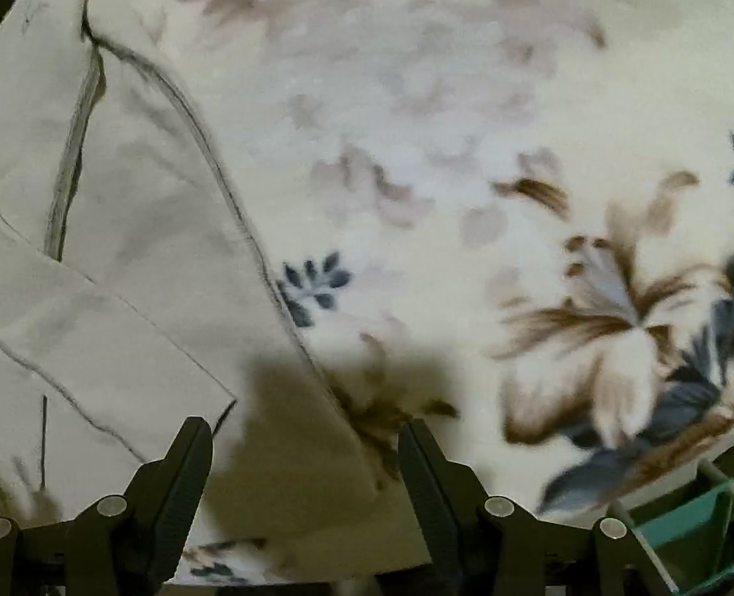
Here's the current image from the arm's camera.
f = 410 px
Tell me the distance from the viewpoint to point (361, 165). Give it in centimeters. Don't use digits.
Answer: fourteen centimetres
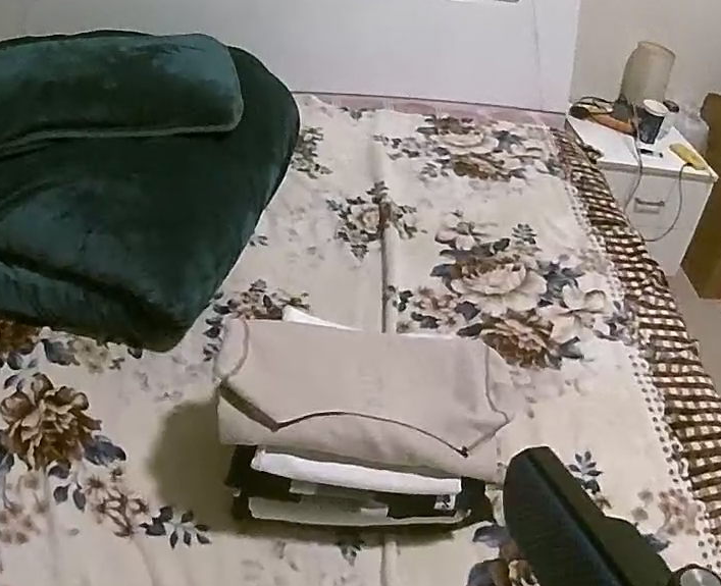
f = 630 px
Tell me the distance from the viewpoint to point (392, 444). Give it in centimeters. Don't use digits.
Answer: sixty-five centimetres
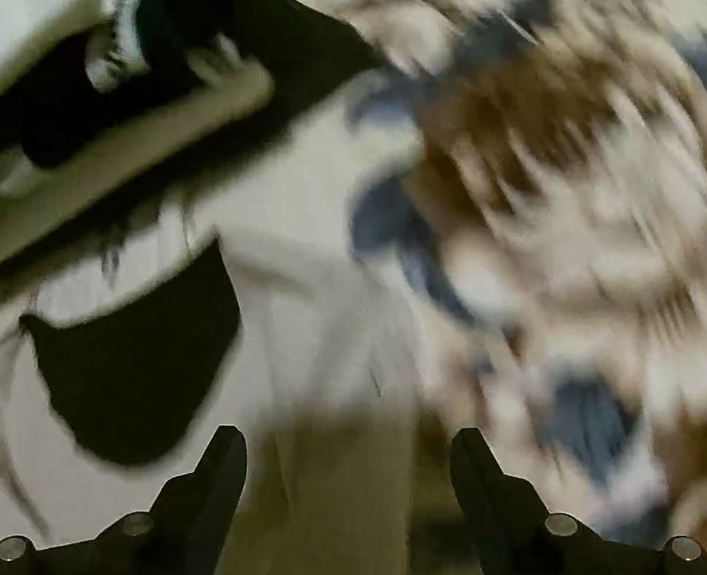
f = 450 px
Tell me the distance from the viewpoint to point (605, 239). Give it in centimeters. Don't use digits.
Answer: eighteen centimetres
